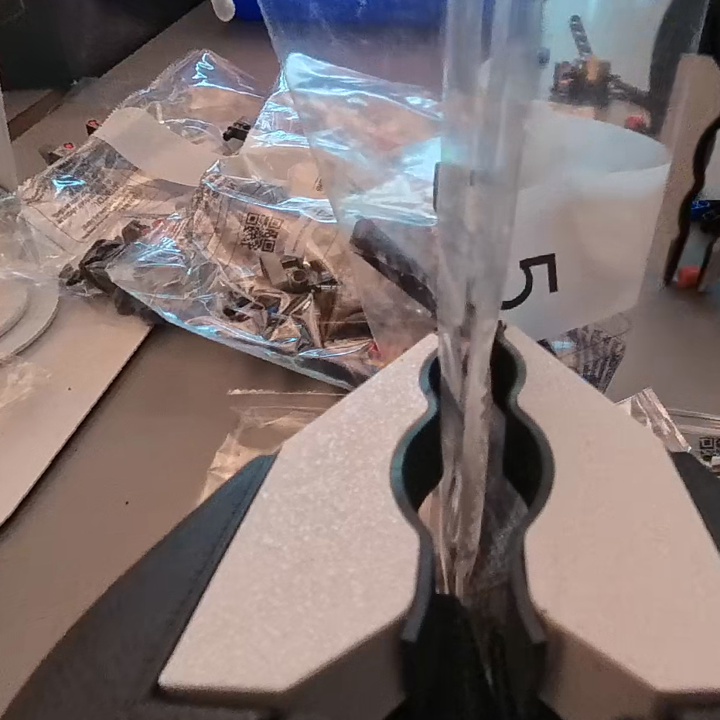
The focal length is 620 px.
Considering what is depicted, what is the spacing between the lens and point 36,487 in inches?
10.02

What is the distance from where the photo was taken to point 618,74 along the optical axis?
0.426 ft

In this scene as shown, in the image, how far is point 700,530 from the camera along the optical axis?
0.240ft

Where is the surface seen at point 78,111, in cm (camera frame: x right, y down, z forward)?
(-18.7, -16.9, 49.2)

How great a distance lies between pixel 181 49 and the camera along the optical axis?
569mm

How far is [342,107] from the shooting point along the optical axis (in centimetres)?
30.0

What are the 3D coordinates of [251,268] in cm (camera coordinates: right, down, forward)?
(-4.2, -3.7, 28.3)

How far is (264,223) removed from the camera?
0.929 ft

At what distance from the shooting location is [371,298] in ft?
0.779

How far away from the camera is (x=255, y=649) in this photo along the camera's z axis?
69mm

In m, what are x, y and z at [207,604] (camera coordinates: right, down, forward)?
(-0.017, 0.029, 0.075)

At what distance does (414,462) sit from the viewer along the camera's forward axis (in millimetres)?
98
